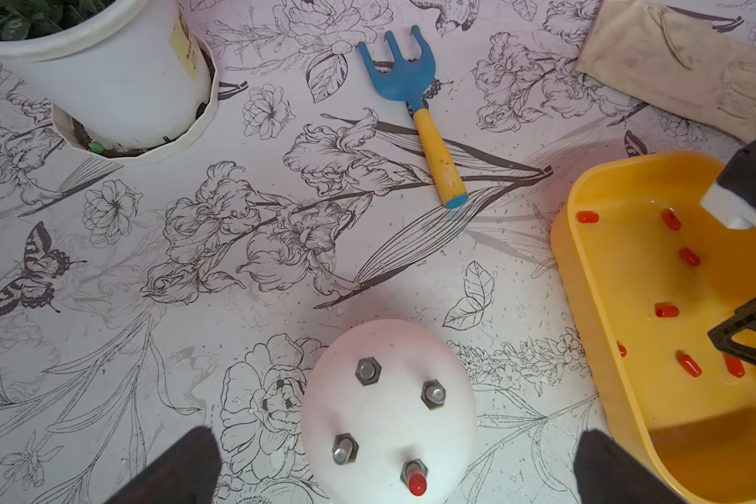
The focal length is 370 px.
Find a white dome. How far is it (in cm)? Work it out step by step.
Position in the image: (396, 415)
Edge pixels: (322, 355), (455, 488)
Apparent span = √((455 - 322)² + (488 - 355)²) = 188 px
True span ≈ 10.7 cm
Depth = focal length · true span / apparent span = 370 · 10.7 / 188 = 21.1 cm
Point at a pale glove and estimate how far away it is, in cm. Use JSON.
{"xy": [685, 67], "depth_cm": 42.7}
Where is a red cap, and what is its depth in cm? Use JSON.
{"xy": [418, 482], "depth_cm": 17.9}
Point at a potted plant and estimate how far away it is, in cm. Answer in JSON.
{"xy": [108, 63], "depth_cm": 27.7}
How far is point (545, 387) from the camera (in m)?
0.320
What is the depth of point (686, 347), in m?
0.330
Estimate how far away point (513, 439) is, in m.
0.307
